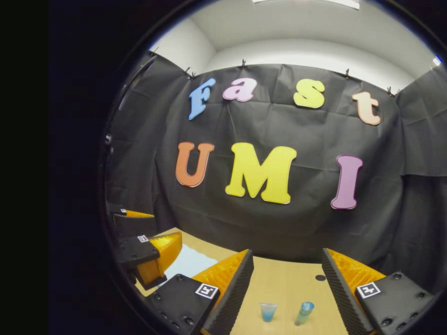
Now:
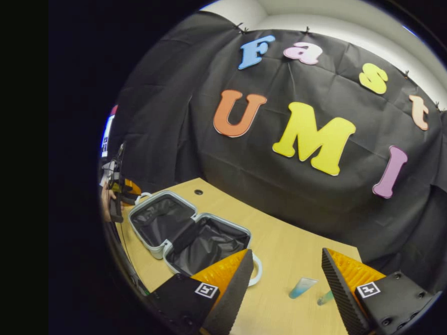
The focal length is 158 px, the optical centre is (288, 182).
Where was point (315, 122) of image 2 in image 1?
[257, 158]
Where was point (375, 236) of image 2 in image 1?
[353, 247]
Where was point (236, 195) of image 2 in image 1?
[209, 239]
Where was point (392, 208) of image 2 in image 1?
[364, 215]
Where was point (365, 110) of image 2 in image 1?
[305, 129]
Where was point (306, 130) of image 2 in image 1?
[250, 167]
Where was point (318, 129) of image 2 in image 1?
[260, 163]
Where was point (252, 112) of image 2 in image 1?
[204, 160]
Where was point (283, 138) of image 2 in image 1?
[232, 180]
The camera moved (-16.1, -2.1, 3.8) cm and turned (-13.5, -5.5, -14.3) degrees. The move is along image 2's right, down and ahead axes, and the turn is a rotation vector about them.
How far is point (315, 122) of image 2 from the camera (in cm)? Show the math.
Match in image 1: (257, 158)
Lens distortion: too large to triangulate
Depth by eye ~ 75.4 cm
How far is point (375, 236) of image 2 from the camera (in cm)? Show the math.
Match in image 1: (353, 247)
Lens distortion: too large to triangulate
Depth by eye ~ 83.6 cm
